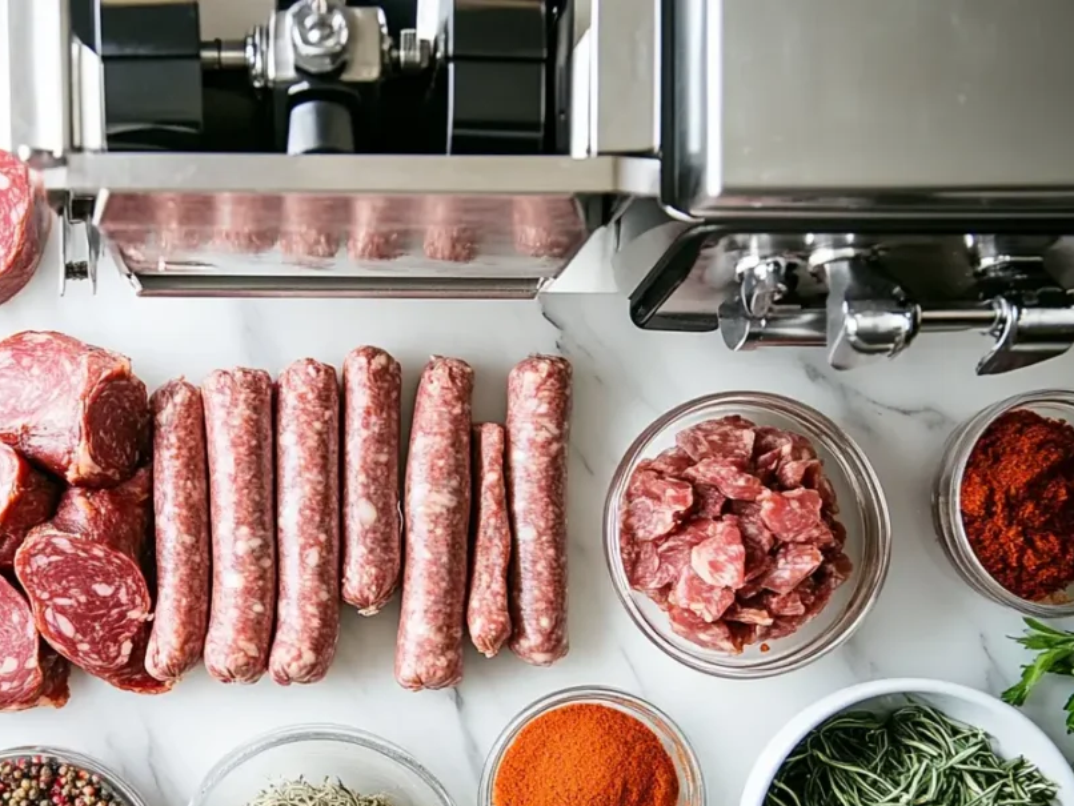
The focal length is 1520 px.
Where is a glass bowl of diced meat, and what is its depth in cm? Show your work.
Position in the image: (745, 534)
Edges: (649, 425), (838, 642)
Size in the image = sqrt((838 - 649)^2 + (642 - 425)^2) = 288 px
Real size ≈ 10.8 cm
Distance = focal length * real size / size in the image = 1520 * 10.8 / 288 = 57.0 cm
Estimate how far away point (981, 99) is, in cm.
43.4
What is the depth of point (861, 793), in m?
0.574
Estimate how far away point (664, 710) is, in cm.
60.5
